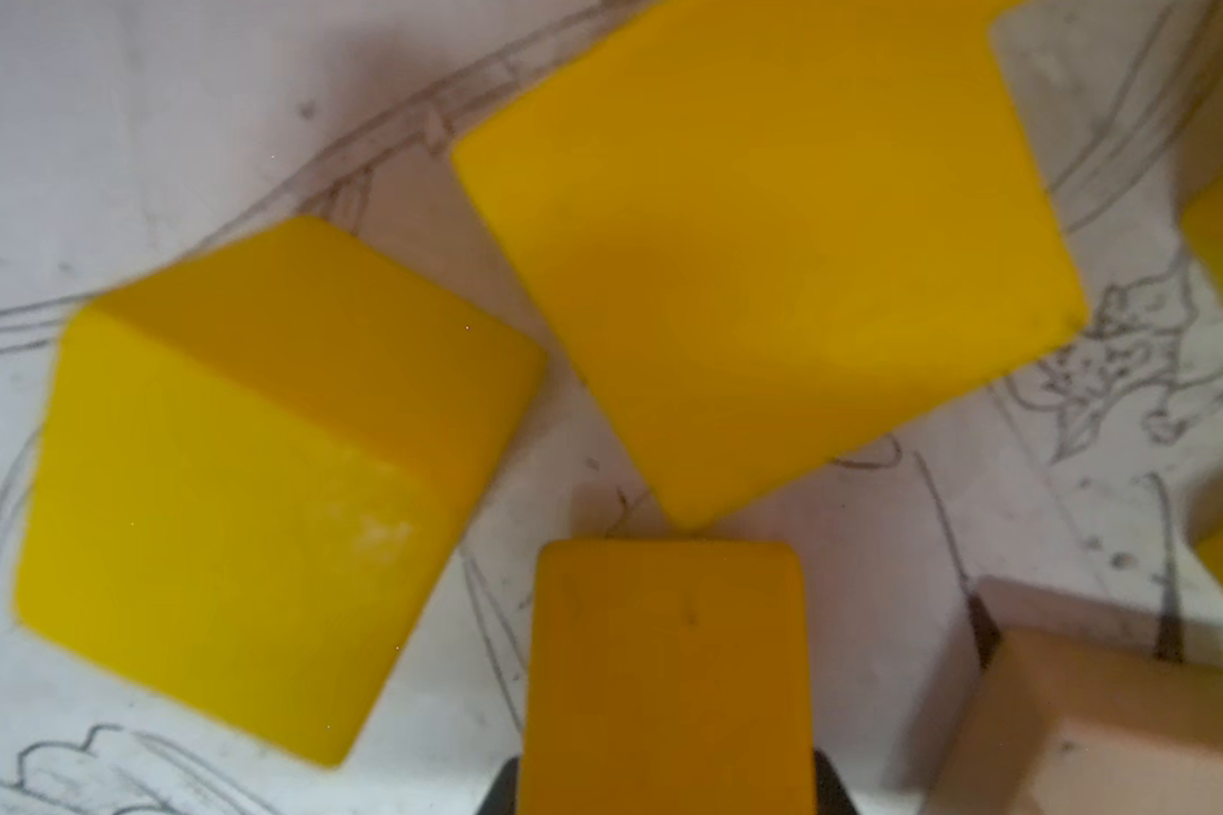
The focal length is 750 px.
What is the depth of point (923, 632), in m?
0.092
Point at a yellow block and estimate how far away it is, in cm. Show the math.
Position in the image: (194, 481)
Endpoints: (59, 365), (443, 563)
Apparent size = sqrt((443 - 59)^2 + (563 - 365)^2) = 432 px
Real size ≈ 3.0 cm
Depth = focal length * real size / apparent size = 750 * 3.0 / 432 = 5.2 cm
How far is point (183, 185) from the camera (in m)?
0.078
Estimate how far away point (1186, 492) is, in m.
0.083
